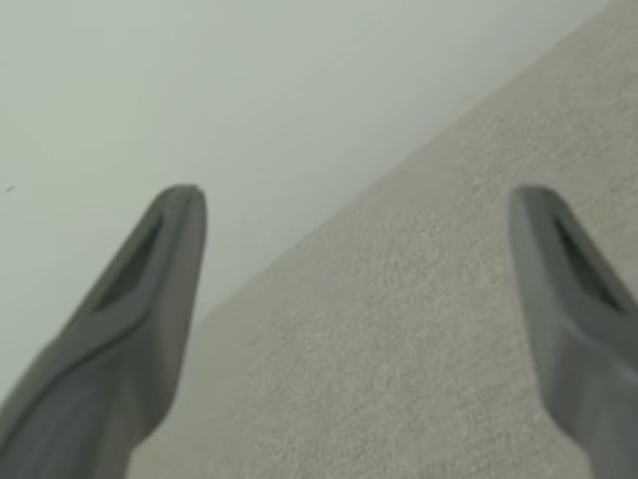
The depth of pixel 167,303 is 9.2 cm.
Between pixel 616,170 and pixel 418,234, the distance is 12.1 cm.
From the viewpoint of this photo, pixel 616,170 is 30.7 cm away.
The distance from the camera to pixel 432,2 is 59.0 cm.
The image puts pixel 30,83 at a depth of 67.8 cm.
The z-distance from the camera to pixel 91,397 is 8.0 cm.
